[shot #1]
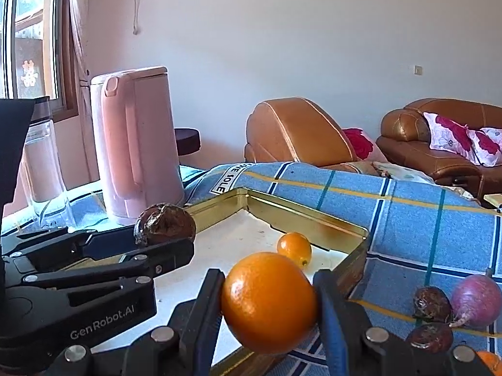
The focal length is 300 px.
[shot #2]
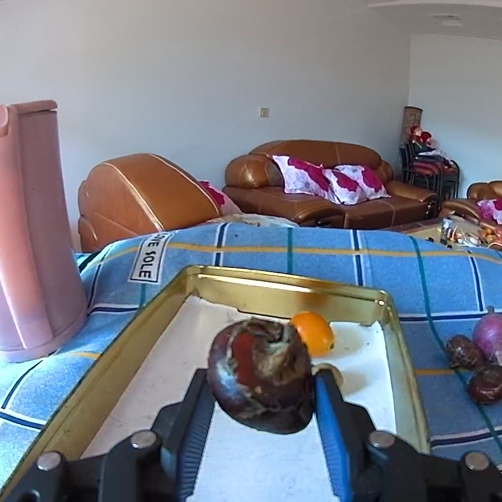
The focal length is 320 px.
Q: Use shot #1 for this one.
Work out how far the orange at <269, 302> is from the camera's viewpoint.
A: The camera is separated from the orange at <269, 302> by 9.3 centimeters.
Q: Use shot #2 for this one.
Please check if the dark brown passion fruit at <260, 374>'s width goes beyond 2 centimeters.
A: Yes.
